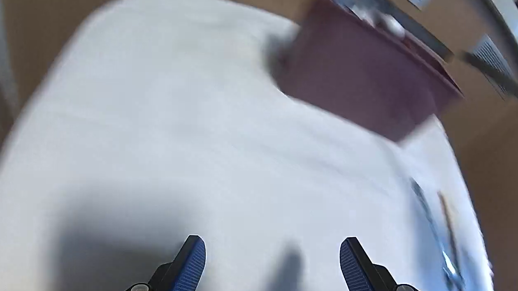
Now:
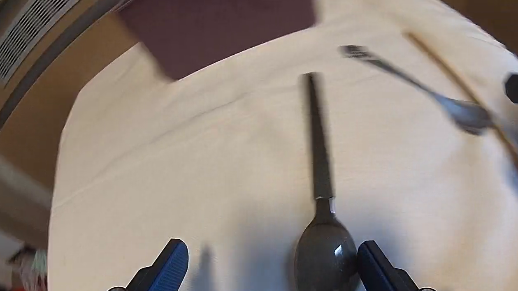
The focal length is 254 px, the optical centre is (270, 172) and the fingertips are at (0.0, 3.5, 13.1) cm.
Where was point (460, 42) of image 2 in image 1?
[465, 223]
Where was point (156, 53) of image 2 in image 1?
[310, 67]
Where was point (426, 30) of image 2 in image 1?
[451, 200]
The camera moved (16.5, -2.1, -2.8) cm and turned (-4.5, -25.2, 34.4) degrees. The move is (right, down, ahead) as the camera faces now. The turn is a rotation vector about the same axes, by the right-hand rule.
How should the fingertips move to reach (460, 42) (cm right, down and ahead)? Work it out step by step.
Match in image 1: (465, 223)
Lens distortion: too large to triangulate
Depth by eye ≈ 15.6 cm
Right of the camera ≈ 16.9 cm
Down from the camera ≈ -11.7 cm
Offset = (right, down, depth) − fingertips = (16.9, -11.7, 15.6) − (0.0, 3.5, 13.1) = (16.9, -15.2, 2.5) cm
Would the fingertips close on that exact spot? no
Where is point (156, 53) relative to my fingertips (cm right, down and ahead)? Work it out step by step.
Match in image 1: (310, 67)
Lens distortion: too large to triangulate
Depth by eye ≈ 21.5 cm
Right of the camera ≈ -11.4 cm
Down from the camera ≈ -12.0 cm
Offset = (right, down, depth) − fingertips = (-11.4, -12.0, 21.5) − (0.0, 3.5, 13.1) = (-11.4, -15.5, 8.4) cm
Would the fingertips close on that exact spot? no
